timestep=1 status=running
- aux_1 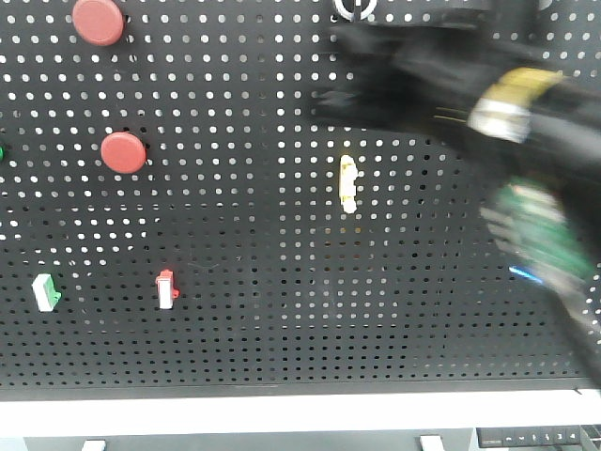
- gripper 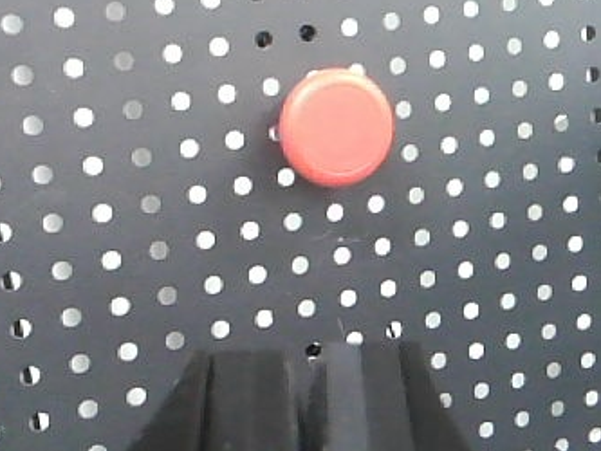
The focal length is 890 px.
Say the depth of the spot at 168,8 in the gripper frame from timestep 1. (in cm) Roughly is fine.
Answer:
About 28 cm
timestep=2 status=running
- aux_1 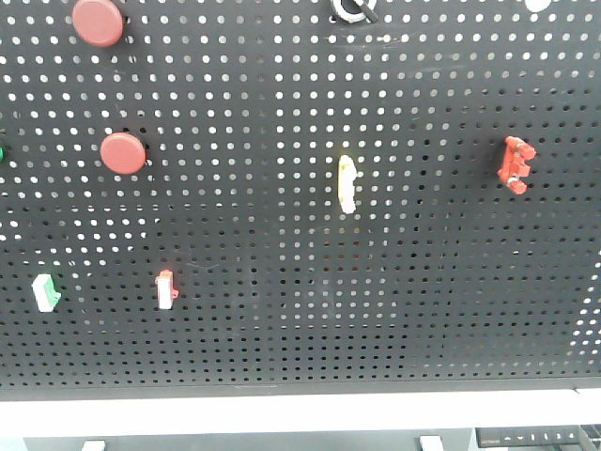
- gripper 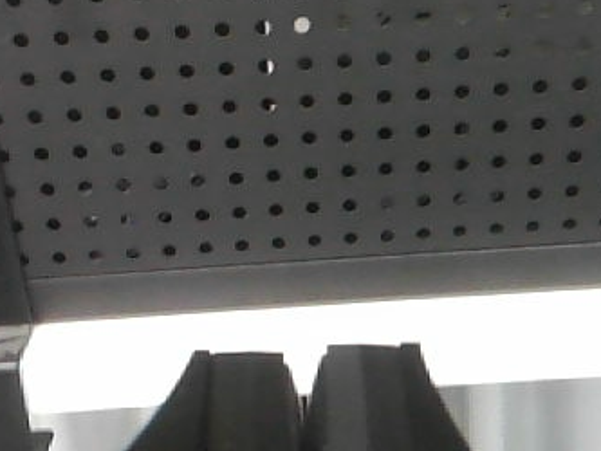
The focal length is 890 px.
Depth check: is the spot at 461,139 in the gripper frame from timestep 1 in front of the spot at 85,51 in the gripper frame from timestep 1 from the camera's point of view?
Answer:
No
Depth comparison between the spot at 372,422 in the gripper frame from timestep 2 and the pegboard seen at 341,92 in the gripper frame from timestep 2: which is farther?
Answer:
The pegboard seen at 341,92 in the gripper frame from timestep 2
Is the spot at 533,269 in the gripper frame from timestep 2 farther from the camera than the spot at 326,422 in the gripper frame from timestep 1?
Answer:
Yes
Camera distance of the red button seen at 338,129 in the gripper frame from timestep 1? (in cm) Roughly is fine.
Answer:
About 29 cm
